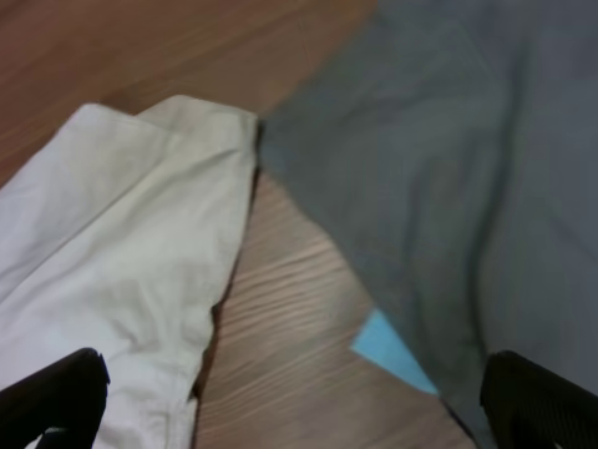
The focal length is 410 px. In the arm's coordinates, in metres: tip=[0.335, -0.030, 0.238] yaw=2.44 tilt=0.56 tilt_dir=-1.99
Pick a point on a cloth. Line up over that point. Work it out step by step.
Cloth: pixel (86, 262)
Where the gripper would land: (347, 297)
Offset right in the picture ≈ -0.250 m
Offset up in the picture ≈ 0.028 m
Picture right, in the arm's axes = (cos(yaw), sin(yaw)) = (cos(2.44), sin(2.44)) = (-0.764, 0.645)
Picture up, in the arm's axes = (-sin(yaw), cos(yaw)) = (-0.645, -0.764)
Move = offset right × picture right + offset up × picture up = -0.250 × (-0.764, 0.645) + 0.028 × (-0.645, -0.764) = (0.173, -0.183) m
Goal = tip + move = (0.335, -0.030) + (0.173, -0.183) = (0.508, -0.213) m
Length of the move = √(0.173² + (-0.183)²) = 0.252 m
Lined up to begin with (within 0.02 m)? 0.252 ≥ 0.02, so no
